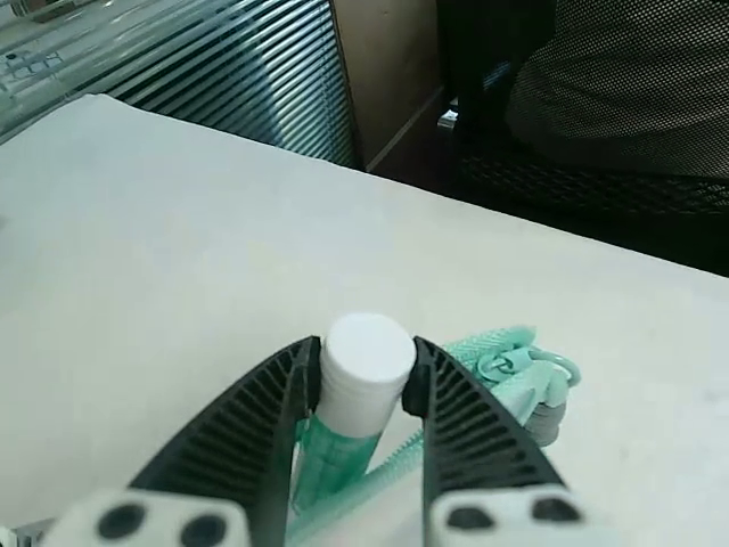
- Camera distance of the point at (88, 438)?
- The point at (88, 438) lies at roughly 349mm from the camera.
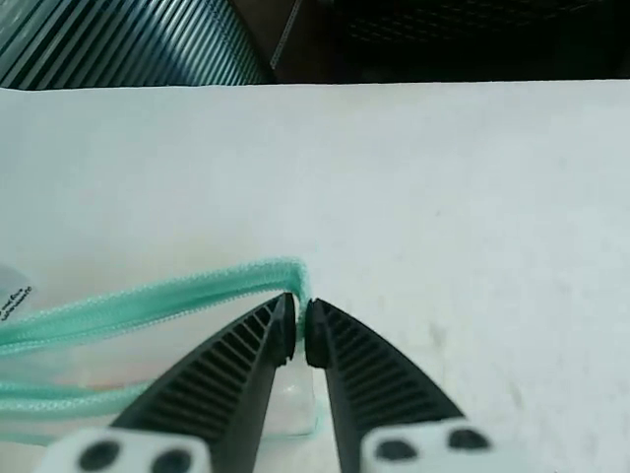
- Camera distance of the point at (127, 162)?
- The point at (127, 162) lies at roughly 437mm from the camera.
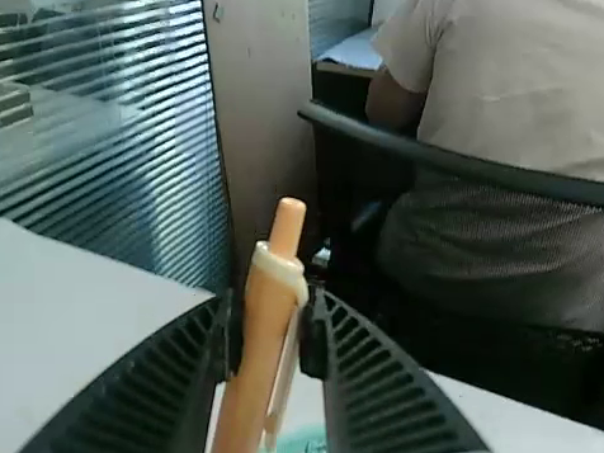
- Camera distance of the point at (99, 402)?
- The point at (99, 402) lies at roughly 87mm from the camera.
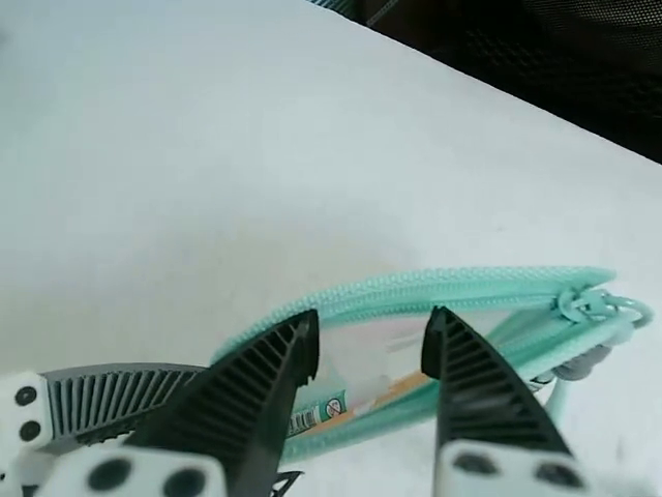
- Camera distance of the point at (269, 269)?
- The point at (269, 269) lies at roughly 315mm from the camera.
